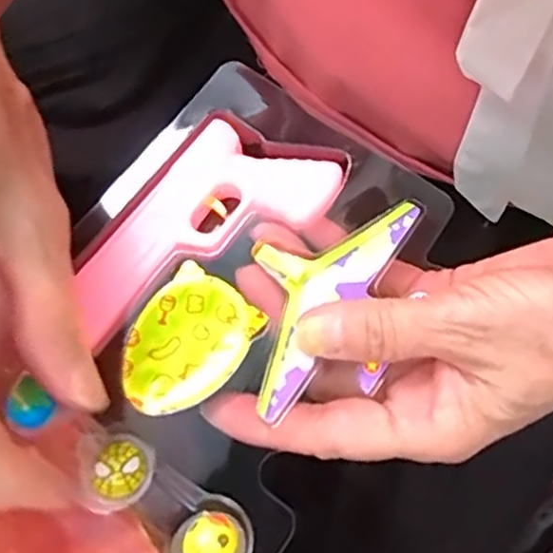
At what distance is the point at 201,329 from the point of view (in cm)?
26.1

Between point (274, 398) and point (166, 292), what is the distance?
0.06 m

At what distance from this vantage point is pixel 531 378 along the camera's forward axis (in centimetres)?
22.3

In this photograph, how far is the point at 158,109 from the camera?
43.3 cm

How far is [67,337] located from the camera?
0.738 ft

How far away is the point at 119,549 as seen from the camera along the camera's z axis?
25.5 cm

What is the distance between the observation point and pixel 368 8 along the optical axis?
0.987ft

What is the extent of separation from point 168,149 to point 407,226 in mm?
200

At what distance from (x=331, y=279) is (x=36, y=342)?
105mm

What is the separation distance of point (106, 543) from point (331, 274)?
0.12 m

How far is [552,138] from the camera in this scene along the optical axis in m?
0.30

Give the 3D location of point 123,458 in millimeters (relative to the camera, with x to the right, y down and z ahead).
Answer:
(-50, 59, 246)

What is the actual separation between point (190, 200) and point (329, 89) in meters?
0.12

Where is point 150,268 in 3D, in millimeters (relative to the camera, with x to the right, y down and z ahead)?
(-47, -5, 271)

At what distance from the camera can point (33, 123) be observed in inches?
8.76

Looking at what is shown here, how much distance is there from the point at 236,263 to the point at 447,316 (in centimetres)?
9.1

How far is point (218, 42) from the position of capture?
408mm

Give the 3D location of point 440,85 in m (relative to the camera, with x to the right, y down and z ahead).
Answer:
(0.074, -0.087, 0.302)
